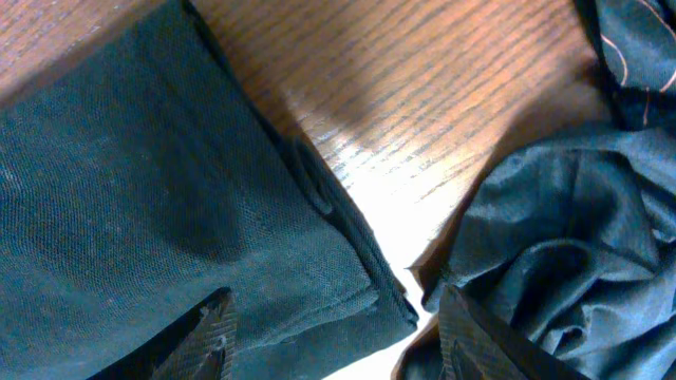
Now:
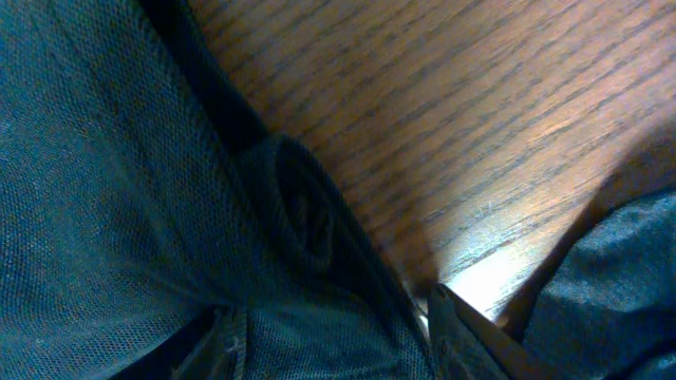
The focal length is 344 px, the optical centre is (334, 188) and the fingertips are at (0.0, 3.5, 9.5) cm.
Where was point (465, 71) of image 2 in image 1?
[411, 71]
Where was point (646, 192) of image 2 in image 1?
[524, 145]
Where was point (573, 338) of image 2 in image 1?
[483, 241]
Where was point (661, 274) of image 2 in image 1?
[533, 197]
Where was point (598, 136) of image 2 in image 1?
[494, 111]
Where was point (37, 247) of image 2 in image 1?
[110, 229]
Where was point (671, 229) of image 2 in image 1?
[537, 168]
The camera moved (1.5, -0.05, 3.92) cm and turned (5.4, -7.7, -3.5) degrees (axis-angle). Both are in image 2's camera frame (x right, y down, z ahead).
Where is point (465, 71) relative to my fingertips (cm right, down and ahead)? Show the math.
Match in image 1: (411, 71)
Lens distortion: small
With the camera's turn undone = (411, 71) rotated by (-5.4, 7.7, 3.5) degrees = (465, 109)
Shift in y = 109 − 71 = 38 px
Pixels from centre = 109 − 188 = -79 px
Depth = (focal length × move down − pixels from centre × move ahead) / shift = (344 × (-0.05) − (-79) × 3.92) / 38 = (-17.2 − (-309.68)) / 38 = 292.48 / 38 = 7.7 cm
Right of the camera = (x − centre x) × depth / focal length = (465 − 334) × 7.7 / 344 = 2.9 cm
Down from the camera = (y − centre y) × depth / focal length = (71 − 188) × 7.7 / 344 = -2.6 cm
From the fingertips = (right, down, depth) − fingertips = (2.9, -2.6, 7.7) − (0.0, 3.5, 9.5) = (2.9, -6.1, -1.8) cm
Would closing now pinch that exact spot? no
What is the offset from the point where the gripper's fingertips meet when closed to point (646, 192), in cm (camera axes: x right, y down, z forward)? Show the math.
Match in image 1: (524, 145)
Lens distortion: small
With the camera's turn undone = (524, 145) rotated by (-5.4, 7.7, 3.5) degrees = (590, 189)
Shift in x = 590 − 646 = -56 px
Pixels from centre = 590 − 334 = 256 px
Depth = (focal length × move right − pixels from centre × move ahead) / shift = (344 × 1.5 − 256 × 3.92) / (-56) = (516 − 1003.52) / (-56) = -487.52 / (-56) = 8.7 cm
Right of the camera = (x − centre x) × depth / focal length = (646 − 334) × 8.7 / 344 = 7.9 cm
Down from the camera = (y − centre y) × depth / focal length = (192 − 188) × 8.7 / 344 = 0.1 cm
From the fingertips = (right, down, depth) − fingertips = (7.9, 0.1, 8.7) − (0.0, 3.5, 9.5) = (7.9, -3.4, -0.8) cm
Would closing now pinch that exact spot? no
